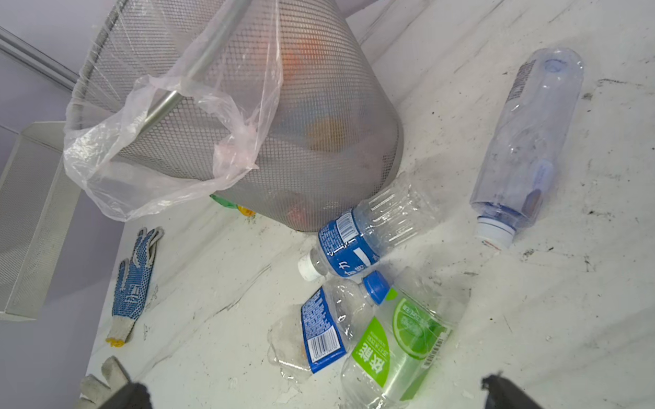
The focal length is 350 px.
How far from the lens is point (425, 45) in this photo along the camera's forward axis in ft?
1.582

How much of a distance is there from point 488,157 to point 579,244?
103mm

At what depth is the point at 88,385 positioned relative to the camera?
25.04 inches

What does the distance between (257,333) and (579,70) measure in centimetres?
44.9

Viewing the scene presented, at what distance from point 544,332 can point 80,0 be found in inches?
32.58

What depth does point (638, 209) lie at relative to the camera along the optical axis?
30.2cm

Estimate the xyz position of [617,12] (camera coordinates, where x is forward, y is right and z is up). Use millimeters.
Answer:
(363, 291, 182)

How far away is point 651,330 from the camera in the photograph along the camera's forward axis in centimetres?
27.5

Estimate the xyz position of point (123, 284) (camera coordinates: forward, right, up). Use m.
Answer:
(0.690, -0.411, -0.150)

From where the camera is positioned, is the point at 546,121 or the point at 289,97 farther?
the point at 546,121

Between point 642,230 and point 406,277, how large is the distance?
19.2 centimetres

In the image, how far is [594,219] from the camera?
1.038ft

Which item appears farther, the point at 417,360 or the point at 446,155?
the point at 446,155

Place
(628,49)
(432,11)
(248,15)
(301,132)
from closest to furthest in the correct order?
(248,15)
(301,132)
(628,49)
(432,11)

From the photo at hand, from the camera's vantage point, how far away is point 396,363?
311 mm

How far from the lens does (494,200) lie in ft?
1.039

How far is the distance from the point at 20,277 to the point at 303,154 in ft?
1.687

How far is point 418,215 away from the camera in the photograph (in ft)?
1.162

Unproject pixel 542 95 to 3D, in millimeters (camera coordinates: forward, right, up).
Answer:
(324, 193, 93)

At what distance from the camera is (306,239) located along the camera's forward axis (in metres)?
0.481

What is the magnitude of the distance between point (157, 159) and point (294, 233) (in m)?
0.277

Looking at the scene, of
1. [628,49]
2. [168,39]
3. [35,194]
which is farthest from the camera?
[35,194]
